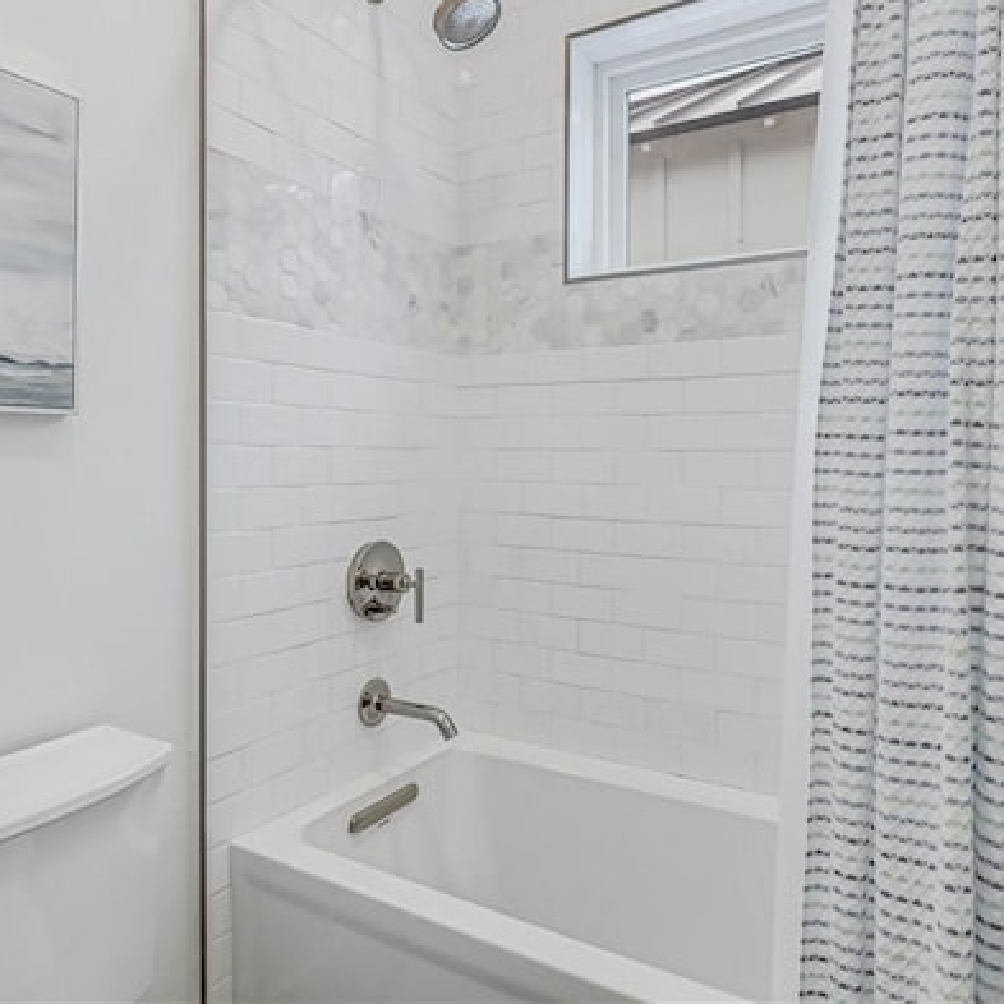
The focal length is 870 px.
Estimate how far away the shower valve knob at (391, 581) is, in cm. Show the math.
Endpoints: (382, 540), (382, 621)
Physical span: about 16.6 cm
Span in the image = 621 - 540 = 81 px
Depth = focal length * physical span / span in the image = 870 * 16.6 / 81 = 178.3 cm
